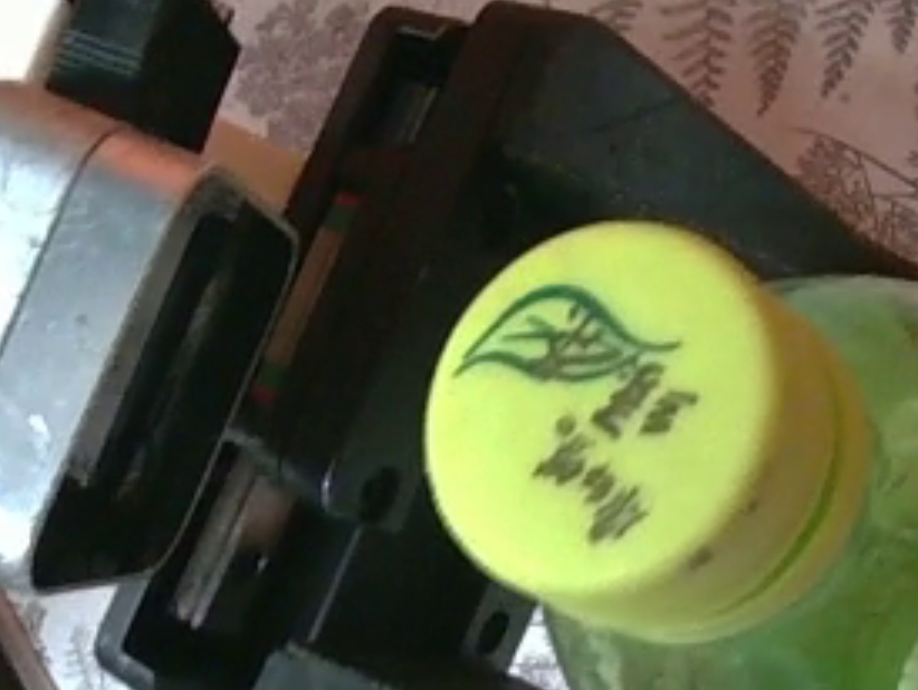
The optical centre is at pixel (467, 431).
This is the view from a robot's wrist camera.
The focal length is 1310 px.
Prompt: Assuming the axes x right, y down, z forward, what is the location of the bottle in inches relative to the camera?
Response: 1.3, 0.4, 4.2

